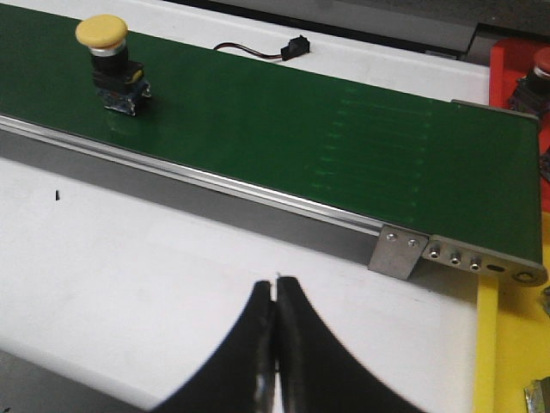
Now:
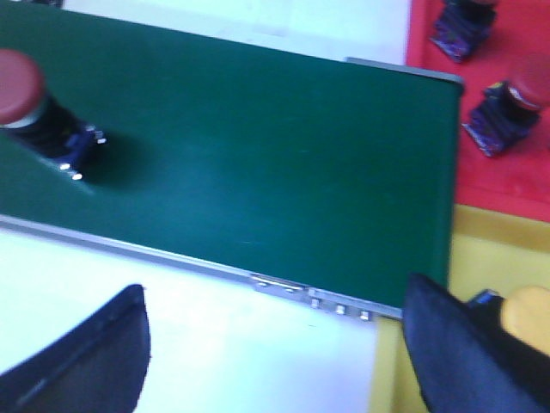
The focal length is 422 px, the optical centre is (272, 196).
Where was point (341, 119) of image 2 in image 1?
[449, 133]
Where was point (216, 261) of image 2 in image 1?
[357, 211]
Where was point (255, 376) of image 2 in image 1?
[368, 332]
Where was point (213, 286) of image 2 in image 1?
[332, 259]
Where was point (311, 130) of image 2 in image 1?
[427, 138]
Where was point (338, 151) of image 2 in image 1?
[448, 153]
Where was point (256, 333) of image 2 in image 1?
[368, 299]
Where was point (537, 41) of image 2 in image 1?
out of view
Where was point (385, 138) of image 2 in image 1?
[484, 148]
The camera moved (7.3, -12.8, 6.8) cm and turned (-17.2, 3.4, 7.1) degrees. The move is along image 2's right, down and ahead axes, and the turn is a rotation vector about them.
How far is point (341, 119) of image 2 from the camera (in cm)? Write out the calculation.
Match in image 1: (449, 133)
Lens distortion: small
Corrected for the turn = (449, 133) rotated by (17.2, -3.4, -7.1) degrees = (419, -26)
Disparity in y = -26 - 119 = -145 px
Pixels from centre = -26 - 196 = -222 px
Depth = (focal length · move down - pixels from centre · move ahead) / disparity = (422 · (-12.8) - (-222) · 6.8) / (-145) = (-5401.6 - (-1509.6)) / (-145) = -3892 / (-145) = 26.8 cm
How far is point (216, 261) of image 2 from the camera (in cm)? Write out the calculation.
Match in image 1: (357, 211)
Lens distortion: small
Corrected for the turn = (357, 211) rotated by (17.2, -3.4, -7.1) degrees = (327, 73)
Disparity in y = 73 - 261 = -188 px
Pixels from centre = 73 - 196 = -123 px
Depth = (focal length · move down - pixels from centre · move ahead) / disparity = (422 · (-12.8) - (-123) · 6.8) / (-188) = (-5401.6 - (-836.4)) / (-188) = -4565.2 / (-188) = 24.3 cm
